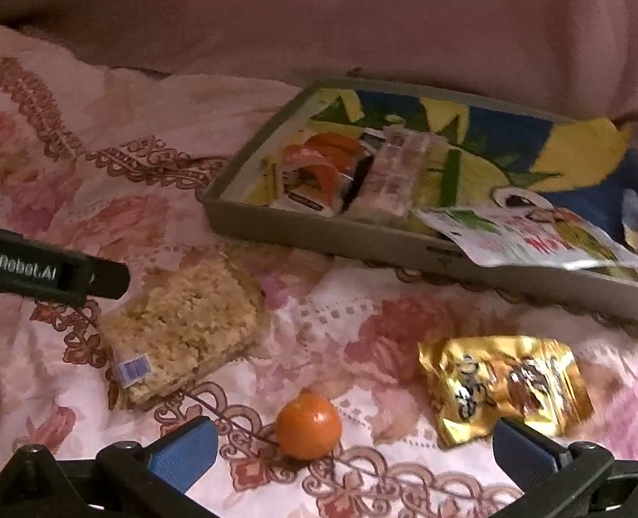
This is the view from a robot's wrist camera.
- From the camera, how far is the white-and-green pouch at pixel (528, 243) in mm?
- about 240 millimetres
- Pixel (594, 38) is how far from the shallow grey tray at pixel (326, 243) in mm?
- about 393 millimetres
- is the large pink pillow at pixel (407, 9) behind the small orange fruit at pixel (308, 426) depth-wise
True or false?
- true
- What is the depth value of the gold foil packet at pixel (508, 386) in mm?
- about 210 millimetres
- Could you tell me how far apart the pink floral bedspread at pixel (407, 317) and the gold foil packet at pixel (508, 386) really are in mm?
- about 78 millimetres
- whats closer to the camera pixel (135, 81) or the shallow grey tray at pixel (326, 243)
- the shallow grey tray at pixel (326, 243)
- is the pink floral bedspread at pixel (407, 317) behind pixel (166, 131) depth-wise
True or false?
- false
